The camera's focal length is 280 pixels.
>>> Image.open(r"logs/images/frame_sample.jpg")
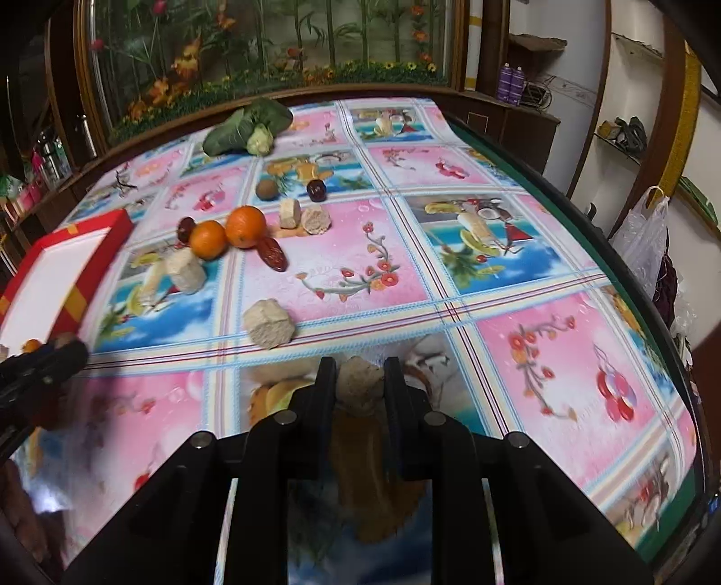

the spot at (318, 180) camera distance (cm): 23
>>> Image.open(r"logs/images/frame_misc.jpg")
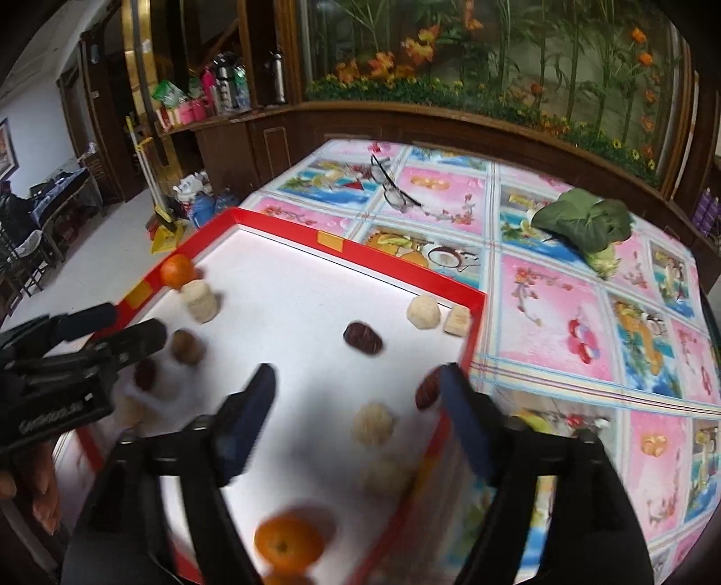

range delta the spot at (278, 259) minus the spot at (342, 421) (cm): 9
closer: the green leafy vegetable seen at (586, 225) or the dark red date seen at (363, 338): dark red date
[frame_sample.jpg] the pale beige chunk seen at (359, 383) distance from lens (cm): 11
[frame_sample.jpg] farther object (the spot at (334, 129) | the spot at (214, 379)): spot at (334, 129)
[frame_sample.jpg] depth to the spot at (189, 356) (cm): 14
